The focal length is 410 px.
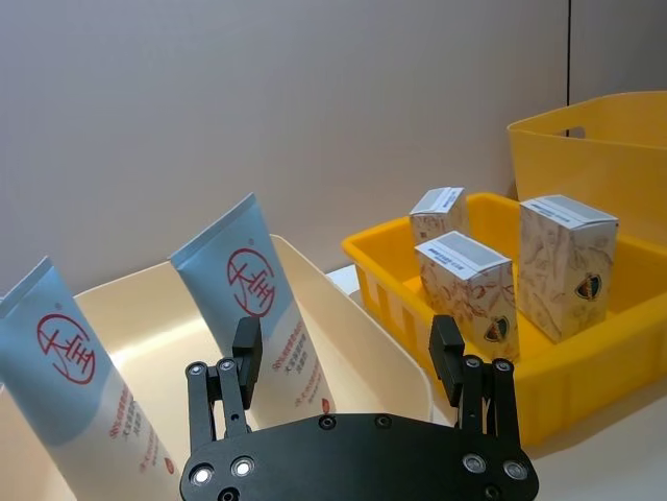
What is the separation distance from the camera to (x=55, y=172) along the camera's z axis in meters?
0.38

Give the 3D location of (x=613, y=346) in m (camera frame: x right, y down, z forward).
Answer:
(0.153, 0.051, 0.221)

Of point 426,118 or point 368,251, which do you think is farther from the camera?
point 426,118

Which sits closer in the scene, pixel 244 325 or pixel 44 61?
pixel 244 325

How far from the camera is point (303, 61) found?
1.394ft

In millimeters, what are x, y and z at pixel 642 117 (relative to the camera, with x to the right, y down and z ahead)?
(405, -176, 530)

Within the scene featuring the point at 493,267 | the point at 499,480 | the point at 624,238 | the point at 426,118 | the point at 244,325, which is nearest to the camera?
the point at 499,480

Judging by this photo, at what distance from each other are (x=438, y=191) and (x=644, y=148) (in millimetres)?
173

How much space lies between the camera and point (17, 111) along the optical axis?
1.173 feet

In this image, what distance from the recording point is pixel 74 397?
0.18 m

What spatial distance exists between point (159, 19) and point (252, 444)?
0.39 meters

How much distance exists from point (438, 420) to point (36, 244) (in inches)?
15.90

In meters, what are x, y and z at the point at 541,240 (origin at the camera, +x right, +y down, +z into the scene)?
(0.156, -0.009, 0.304)

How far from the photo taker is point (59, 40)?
351 mm

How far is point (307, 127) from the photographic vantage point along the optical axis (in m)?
0.45

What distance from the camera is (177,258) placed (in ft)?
0.59

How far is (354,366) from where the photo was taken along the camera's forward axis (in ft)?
1.09

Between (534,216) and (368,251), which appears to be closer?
(534,216)

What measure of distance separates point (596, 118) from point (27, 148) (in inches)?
26.37

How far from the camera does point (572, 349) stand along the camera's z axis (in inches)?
8.73

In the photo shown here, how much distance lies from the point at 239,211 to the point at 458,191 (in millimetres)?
229

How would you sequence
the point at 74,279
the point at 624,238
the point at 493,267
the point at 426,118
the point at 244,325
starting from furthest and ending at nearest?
1. the point at 426,118
2. the point at 74,279
3. the point at 624,238
4. the point at 493,267
5. the point at 244,325

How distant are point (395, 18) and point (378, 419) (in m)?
0.44
